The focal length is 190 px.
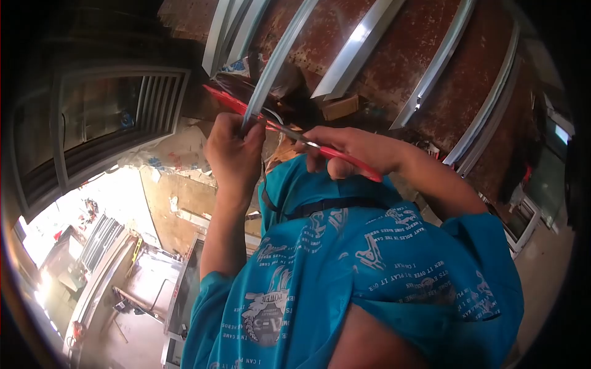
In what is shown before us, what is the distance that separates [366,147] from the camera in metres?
0.23

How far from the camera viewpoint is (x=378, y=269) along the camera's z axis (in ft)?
0.51

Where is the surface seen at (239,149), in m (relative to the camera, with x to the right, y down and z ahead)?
(-0.069, -0.045, 0.241)

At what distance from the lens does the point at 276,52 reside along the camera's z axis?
219 millimetres

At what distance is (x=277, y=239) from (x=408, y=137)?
1.44 m

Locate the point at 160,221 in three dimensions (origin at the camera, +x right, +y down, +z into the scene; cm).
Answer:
(-141.1, 40.4, 165.1)

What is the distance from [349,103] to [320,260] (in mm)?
1042

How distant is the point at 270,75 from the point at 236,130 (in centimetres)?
9.1

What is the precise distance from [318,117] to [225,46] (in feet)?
3.85

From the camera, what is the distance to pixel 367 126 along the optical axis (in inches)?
47.98

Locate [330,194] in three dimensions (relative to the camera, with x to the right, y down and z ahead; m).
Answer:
(0.065, 0.018, 0.316)

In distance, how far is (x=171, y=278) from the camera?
178.9 cm

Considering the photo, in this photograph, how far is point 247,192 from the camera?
0.27 metres

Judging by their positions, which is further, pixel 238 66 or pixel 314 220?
pixel 238 66

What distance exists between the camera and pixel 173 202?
1530 mm

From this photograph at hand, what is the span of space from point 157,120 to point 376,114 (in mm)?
1610

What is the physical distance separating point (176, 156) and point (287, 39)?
3.358ft

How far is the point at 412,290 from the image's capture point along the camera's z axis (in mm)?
131

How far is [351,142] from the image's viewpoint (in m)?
0.23
